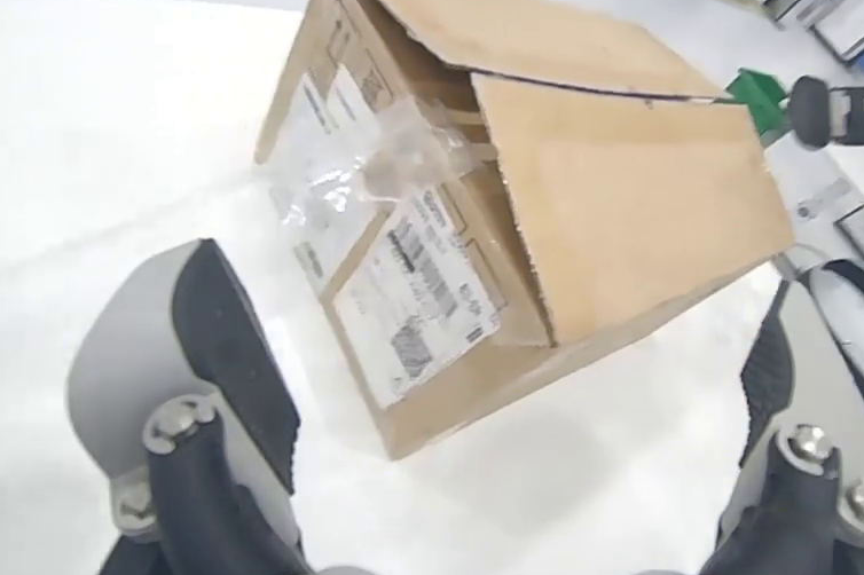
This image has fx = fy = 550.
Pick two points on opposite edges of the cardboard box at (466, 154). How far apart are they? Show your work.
Actual span ≈ 33.2 cm
Endpoints: (291, 240), (673, 54)
Span in pixels = √((673 − 291)² + (240 − 54)²) = 425 px
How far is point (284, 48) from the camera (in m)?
0.46
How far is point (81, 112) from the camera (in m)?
0.33
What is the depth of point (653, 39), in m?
0.49
